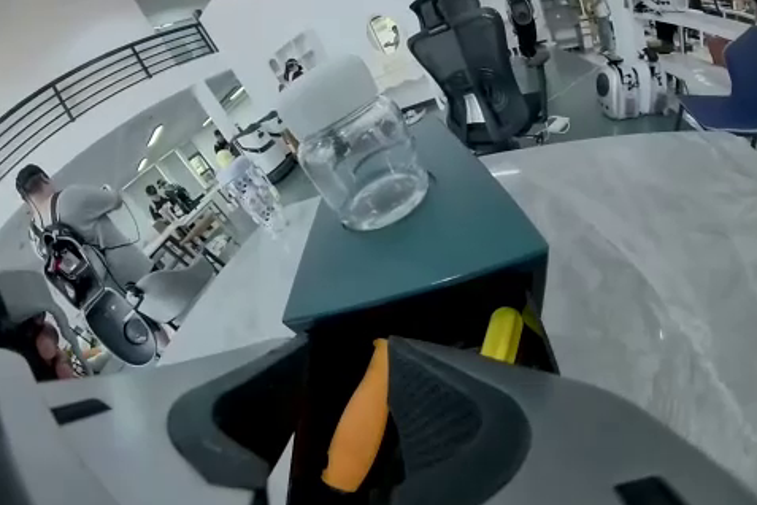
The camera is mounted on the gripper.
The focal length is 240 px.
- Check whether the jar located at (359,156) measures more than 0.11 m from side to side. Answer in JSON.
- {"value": false}
